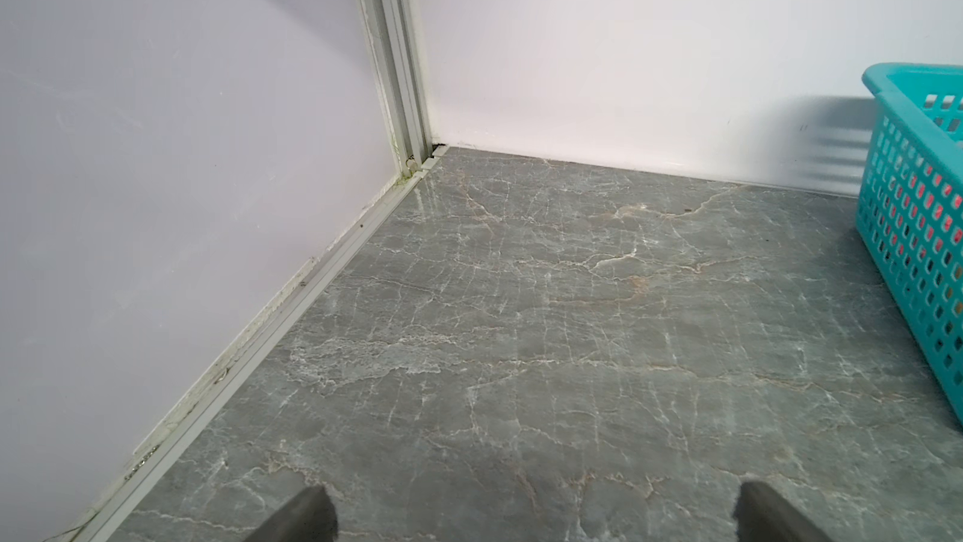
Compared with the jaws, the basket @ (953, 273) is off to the right.
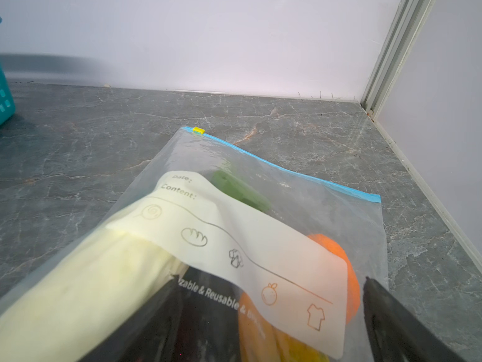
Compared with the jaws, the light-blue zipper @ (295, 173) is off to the right.
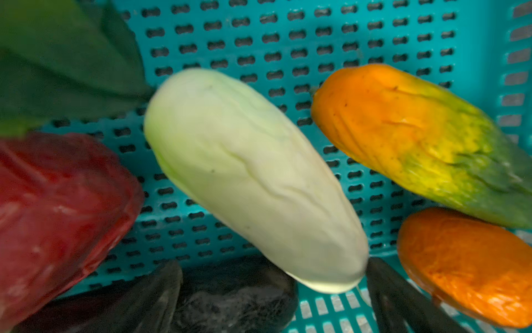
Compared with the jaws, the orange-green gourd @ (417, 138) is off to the right.
